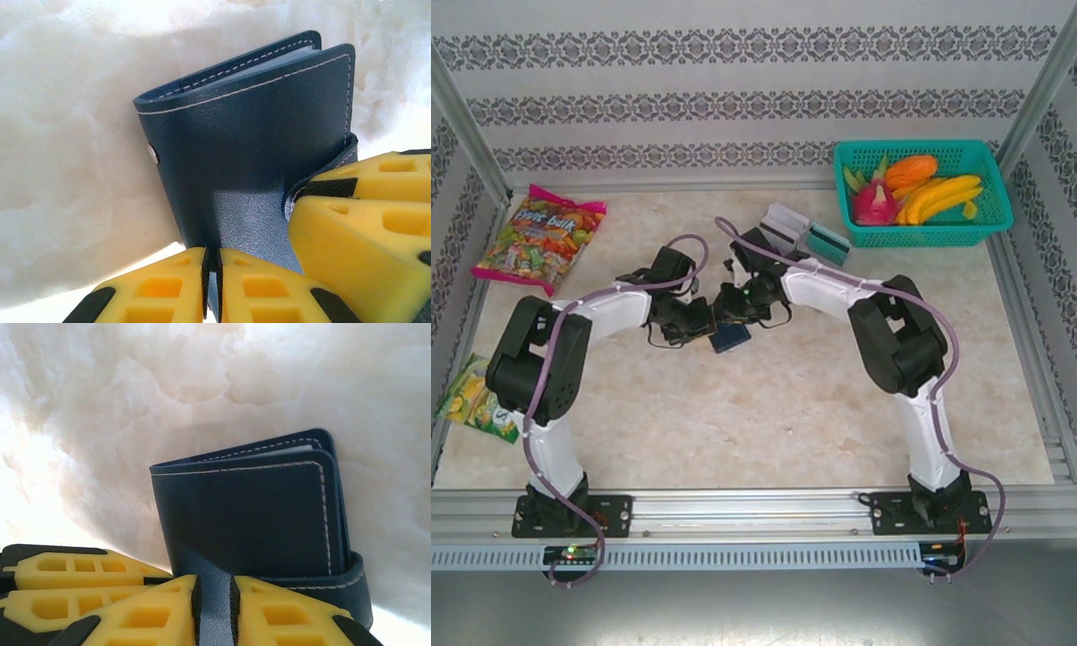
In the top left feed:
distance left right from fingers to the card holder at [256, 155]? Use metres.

0.014 m to the right to line up with the card holder at [256, 155].

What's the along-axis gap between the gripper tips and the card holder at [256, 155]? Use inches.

Close to 0.4 in.

